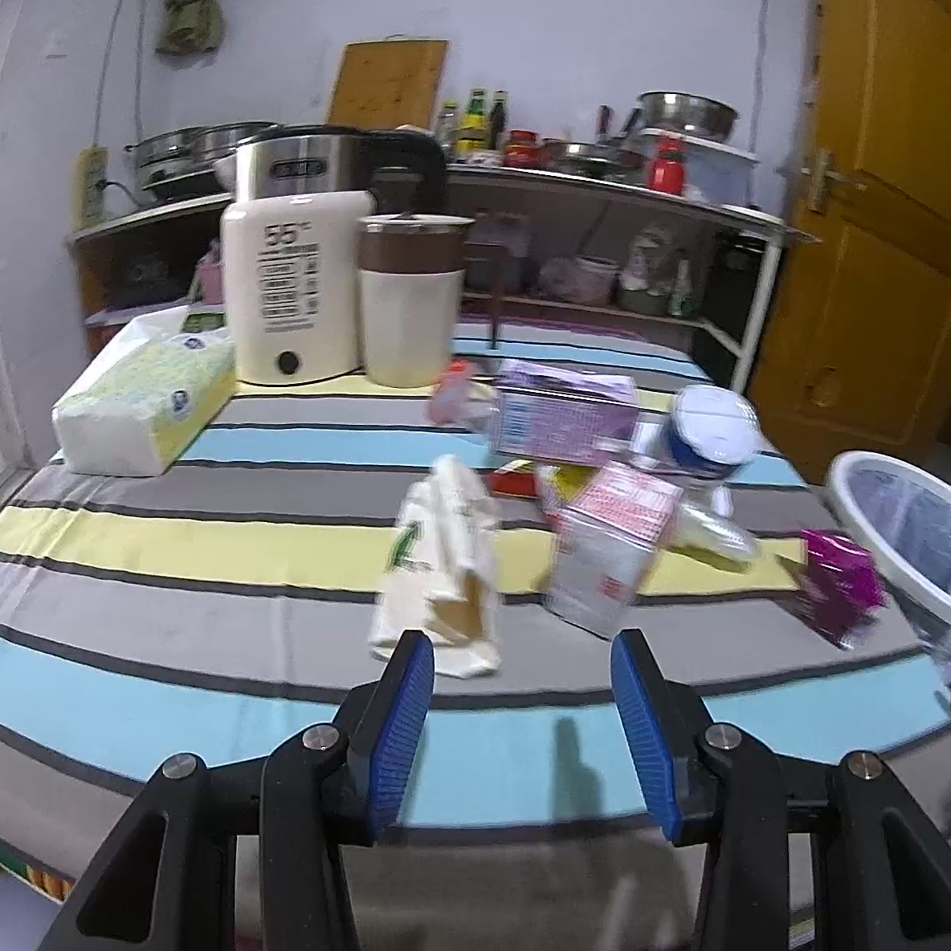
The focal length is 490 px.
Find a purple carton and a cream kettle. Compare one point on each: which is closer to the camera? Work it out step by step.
Purple carton: pixel (552, 413), depth ≈ 23.4 cm
Cream kettle: pixel (288, 231), depth ≈ 30.0 cm
Comparison: 23.4 < 30.0
Closer: purple carton
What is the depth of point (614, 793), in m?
0.144
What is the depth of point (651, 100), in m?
0.884
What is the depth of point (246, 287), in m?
0.320
